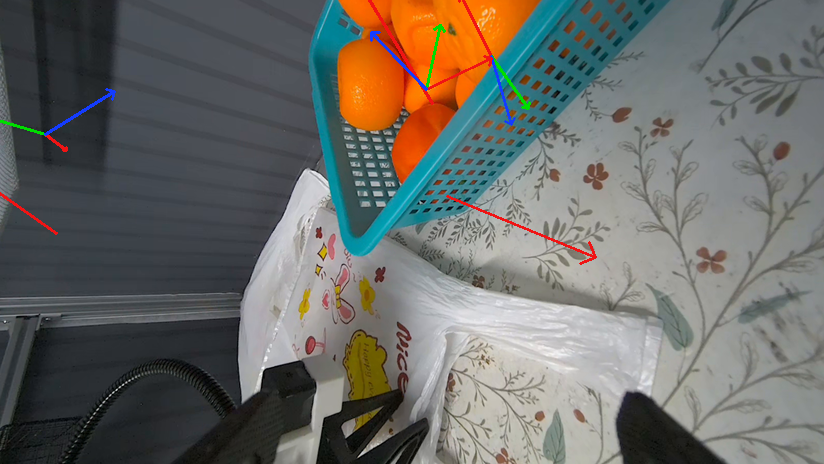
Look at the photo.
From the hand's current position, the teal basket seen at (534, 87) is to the right.
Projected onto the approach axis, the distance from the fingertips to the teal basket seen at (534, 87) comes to 0.15 metres.
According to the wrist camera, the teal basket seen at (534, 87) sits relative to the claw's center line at 0.06 metres up.
